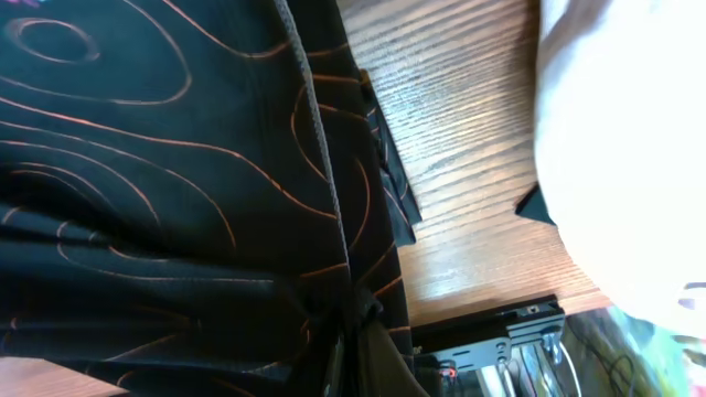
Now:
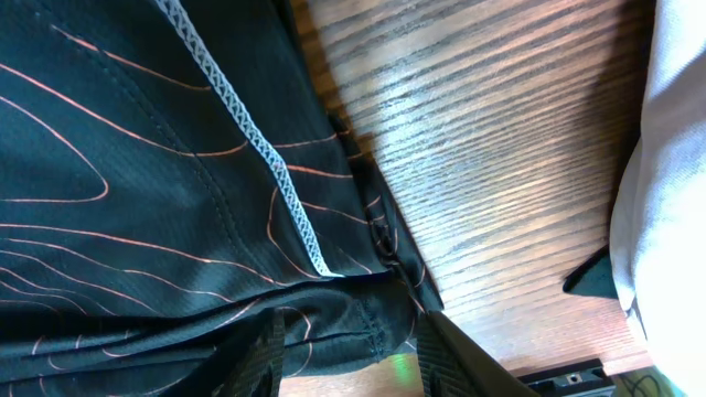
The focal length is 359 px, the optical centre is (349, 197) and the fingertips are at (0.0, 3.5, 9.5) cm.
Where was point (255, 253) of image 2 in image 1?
[273, 141]
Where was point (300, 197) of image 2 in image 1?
[318, 101]
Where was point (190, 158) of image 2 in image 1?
[246, 60]
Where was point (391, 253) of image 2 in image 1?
[383, 161]
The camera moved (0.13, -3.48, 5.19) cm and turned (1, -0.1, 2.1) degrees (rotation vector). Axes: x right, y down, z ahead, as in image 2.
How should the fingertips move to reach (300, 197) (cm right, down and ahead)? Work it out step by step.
Same point in image 1: (318, 101)
Lens distortion: small
Without the rotation = (318, 101) rotated by (-1, 0.1, -2.1) degrees = (315, 109)
Shift in y = 109 - 197 = -88 px
Pixels from centre = 109 - 197 = -88 px
Depth = (focal length × move down - pixels from centre × move ahead) / shift = (359 × (-3.48) - (-88) × 5.19) / (-88) = (-1249.32 - (-456.72)) / (-88) = -792.6 / (-88) = 9.0 cm
Right of the camera = (x - centre x) × depth / focal length = (300 - 349) × 9.0 / 359 = -1.2 cm
Down from the camera = (y - centre y) × depth / focal length = (197 - 197) × 9.0 / 359 = 0.0 cm
From the fingertips = (right, down, depth) - fingertips = (-1.2, 0.0, 9.0) - (0.0, 3.5, 9.5) = (-1.2, -3.5, -0.5) cm
If I closed now, would that point be between the fingertips? no
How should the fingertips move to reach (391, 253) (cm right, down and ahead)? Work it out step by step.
Same point in image 1: (383, 161)
Lens distortion: small
Without the rotation = (383, 161) rotated by (-1, 0.1, -2.1) degrees = (382, 166)
Shift in y = 166 - 253 = -87 px
Pixels from centre = 166 - 197 = -31 px
Depth = (focal length × move down - pixels from centre × move ahead) / shift = (359 × (-3.48) - (-31) × 5.19) / (-87) = (-1249.32 - (-160.89)) / (-87) = -1088.43 / (-87) = 12.5 cm
Right of the camera = (x - centre x) × depth / focal length = (391 - 349) × 12.5 / 359 = 1.5 cm
Down from the camera = (y - centre y) × depth / focal length = (253 - 197) × 12.5 / 359 = 1.9 cm
From the fingertips = (right, down, depth) - fingertips = (1.5, 1.9, 12.5) - (0.0, 3.5, 9.5) = (1.5, -1.6, 3.0) cm
If I closed now, would that point be between the fingertips? no
